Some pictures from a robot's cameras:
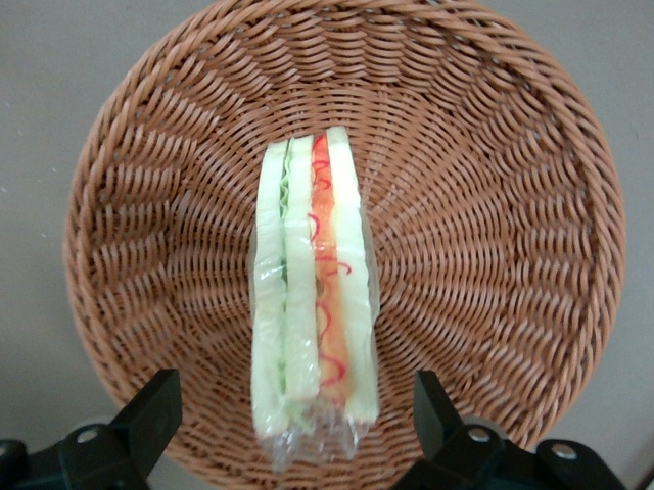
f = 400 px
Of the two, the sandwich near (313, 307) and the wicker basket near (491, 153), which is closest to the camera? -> the sandwich
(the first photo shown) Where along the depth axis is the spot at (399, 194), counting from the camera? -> 242 mm
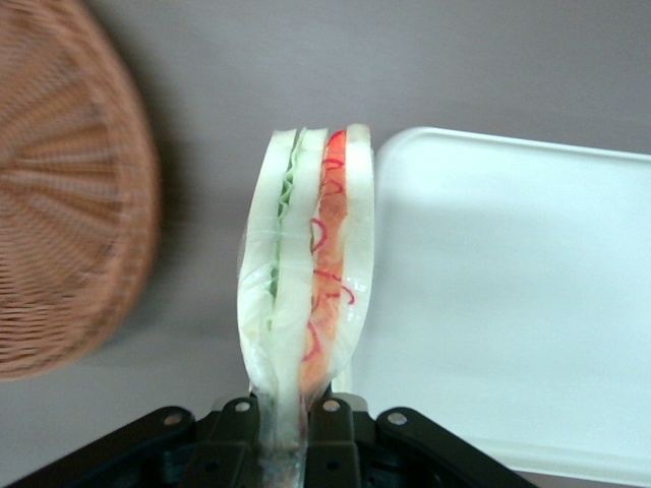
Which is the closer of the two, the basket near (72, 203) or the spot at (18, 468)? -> the basket near (72, 203)
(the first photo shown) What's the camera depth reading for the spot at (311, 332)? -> 149 mm
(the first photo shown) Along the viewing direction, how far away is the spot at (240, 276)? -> 252 mm
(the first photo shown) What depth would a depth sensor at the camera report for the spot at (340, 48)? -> 211 mm
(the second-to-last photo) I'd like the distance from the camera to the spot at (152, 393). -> 128 mm
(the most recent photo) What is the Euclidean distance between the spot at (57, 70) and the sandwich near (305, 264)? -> 244 mm
